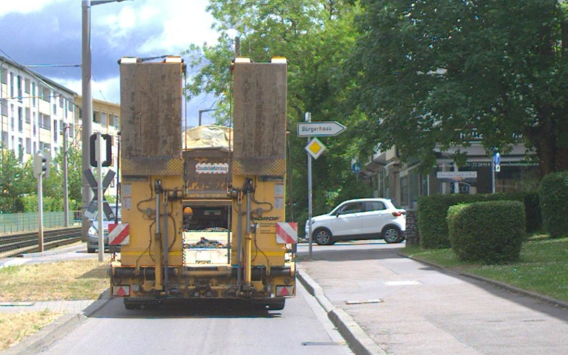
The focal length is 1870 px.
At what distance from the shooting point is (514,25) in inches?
1939

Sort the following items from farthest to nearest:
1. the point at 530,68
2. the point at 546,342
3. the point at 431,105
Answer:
1. the point at 431,105
2. the point at 530,68
3. the point at 546,342

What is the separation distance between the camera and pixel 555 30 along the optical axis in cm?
4809

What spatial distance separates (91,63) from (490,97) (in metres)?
29.3

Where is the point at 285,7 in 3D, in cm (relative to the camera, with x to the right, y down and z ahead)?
(6, -652, 7279)

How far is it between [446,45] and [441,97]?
1.81 meters

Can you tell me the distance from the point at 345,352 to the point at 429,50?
31.1 m

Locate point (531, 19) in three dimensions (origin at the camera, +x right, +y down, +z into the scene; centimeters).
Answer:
(631, -400, 4830)

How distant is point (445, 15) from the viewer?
4995 centimetres

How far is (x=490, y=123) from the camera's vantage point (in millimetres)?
57073

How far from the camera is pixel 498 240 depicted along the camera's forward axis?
38494 mm

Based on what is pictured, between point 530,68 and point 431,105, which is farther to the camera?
point 431,105

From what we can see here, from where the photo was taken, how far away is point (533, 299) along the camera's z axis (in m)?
26.4

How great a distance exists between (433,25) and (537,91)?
12.6 feet

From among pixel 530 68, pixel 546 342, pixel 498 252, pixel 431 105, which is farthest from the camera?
pixel 431 105

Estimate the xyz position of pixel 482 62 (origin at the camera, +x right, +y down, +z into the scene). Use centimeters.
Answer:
(507, -294, 4839)

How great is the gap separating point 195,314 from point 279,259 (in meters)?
2.00

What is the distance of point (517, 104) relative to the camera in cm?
4983

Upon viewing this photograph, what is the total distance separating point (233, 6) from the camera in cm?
7593

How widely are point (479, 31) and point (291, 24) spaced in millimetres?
23922

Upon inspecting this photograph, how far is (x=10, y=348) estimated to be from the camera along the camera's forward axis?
18837 millimetres

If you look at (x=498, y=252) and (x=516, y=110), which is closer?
(x=498, y=252)
